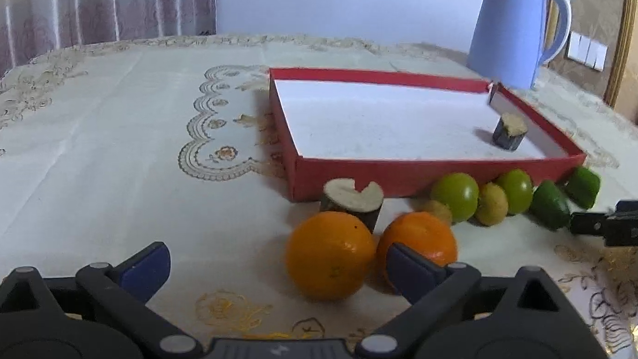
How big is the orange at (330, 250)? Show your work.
Real span ≈ 4.3 cm
Endpoints: (322, 300), (337, 211)
Span in pixels = √((337 - 322)² + (300 - 211)²) = 90 px
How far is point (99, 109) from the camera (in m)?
0.340
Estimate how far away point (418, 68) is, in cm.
54.6
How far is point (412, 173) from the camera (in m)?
0.221
